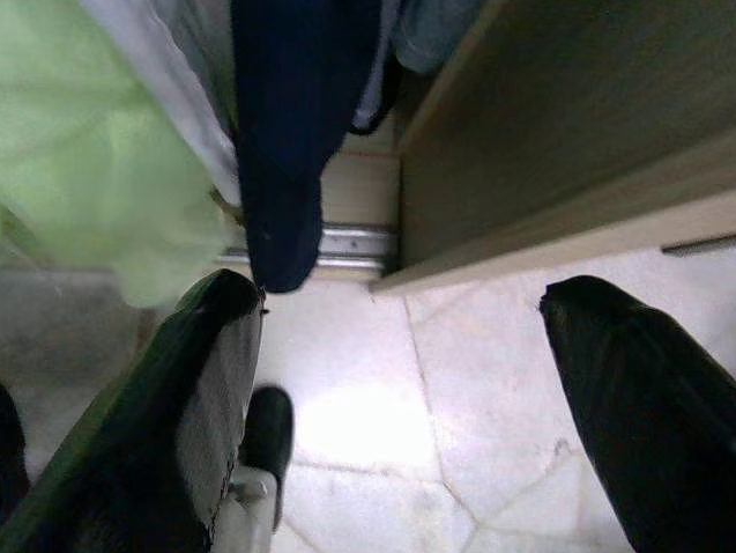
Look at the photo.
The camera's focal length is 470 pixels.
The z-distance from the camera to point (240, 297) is 8.8 centimetres.
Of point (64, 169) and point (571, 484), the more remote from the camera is point (571, 484).
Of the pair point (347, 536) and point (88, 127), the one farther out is point (347, 536).
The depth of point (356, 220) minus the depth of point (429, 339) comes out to -9.6 centimetres.
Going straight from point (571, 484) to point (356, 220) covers 48.7 centimetres.
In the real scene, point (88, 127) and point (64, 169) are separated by 3.2 centimetres, point to point.
